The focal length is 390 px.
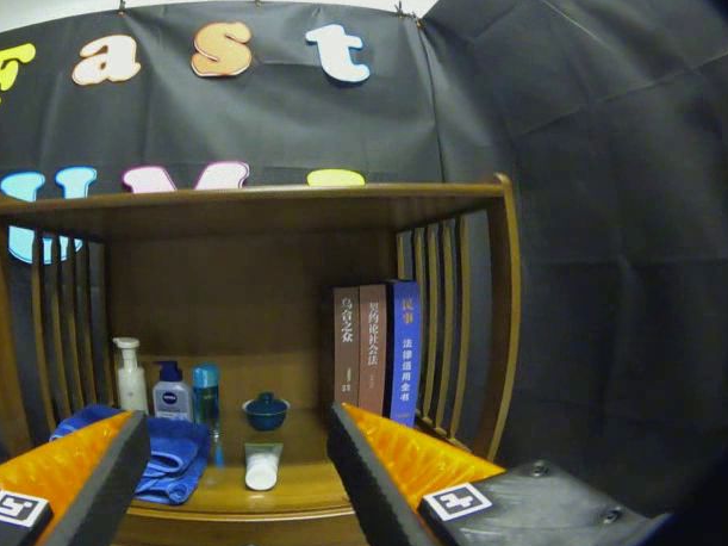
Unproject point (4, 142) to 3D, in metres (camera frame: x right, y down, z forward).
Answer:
(-1.035, -0.459, 0.726)

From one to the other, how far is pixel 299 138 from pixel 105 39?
0.804m

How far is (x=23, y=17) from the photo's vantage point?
2.608 feet

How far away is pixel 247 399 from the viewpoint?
0.661 meters

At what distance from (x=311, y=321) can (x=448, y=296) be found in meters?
0.268

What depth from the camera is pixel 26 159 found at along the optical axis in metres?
0.760

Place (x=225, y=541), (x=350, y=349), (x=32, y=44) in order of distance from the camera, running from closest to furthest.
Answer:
(x=225, y=541), (x=350, y=349), (x=32, y=44)

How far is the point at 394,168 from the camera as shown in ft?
3.740

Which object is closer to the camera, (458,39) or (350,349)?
(350,349)

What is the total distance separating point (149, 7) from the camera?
0.935m

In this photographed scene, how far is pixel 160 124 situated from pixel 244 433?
94.4 cm

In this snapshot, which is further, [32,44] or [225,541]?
[32,44]

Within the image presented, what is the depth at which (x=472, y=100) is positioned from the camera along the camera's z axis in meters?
1.196

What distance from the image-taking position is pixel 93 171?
0.840m

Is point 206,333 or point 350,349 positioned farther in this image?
point 206,333

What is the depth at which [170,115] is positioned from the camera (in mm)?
926

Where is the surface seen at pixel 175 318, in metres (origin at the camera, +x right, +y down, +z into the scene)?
(-0.329, 0.098, 0.630)

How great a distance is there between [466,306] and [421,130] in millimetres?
904

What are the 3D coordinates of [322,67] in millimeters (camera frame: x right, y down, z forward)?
(-85, -759, 1105)

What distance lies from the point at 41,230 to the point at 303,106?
90.5 centimetres

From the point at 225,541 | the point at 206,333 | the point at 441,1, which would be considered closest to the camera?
the point at 225,541

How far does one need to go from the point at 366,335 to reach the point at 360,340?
0.011 metres

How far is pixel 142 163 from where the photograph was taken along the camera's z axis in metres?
0.893
